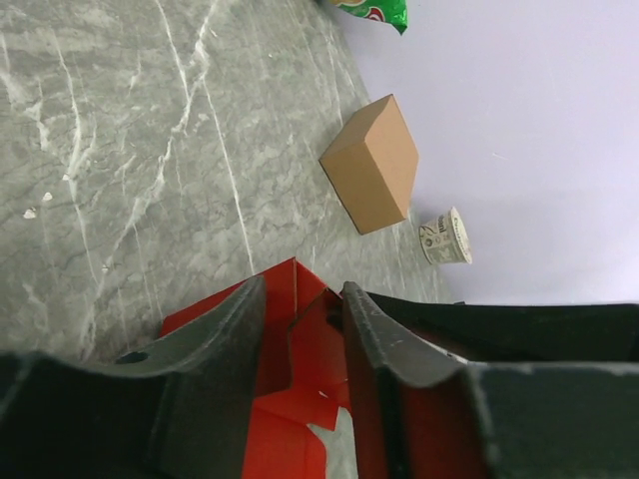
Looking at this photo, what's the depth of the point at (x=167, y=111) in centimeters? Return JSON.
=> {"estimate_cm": 23.1}
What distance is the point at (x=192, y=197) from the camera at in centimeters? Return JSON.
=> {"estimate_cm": 22.9}
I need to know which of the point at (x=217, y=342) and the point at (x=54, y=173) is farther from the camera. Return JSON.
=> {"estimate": "point at (x=54, y=173)"}
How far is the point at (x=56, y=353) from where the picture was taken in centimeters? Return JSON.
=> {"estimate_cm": 14.7}
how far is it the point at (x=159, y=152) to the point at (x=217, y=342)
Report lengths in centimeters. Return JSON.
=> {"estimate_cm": 16.5}
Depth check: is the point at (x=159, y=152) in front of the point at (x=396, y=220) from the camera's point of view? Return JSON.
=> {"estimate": true}
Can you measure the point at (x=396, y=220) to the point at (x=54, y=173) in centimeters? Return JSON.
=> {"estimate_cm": 29.8}
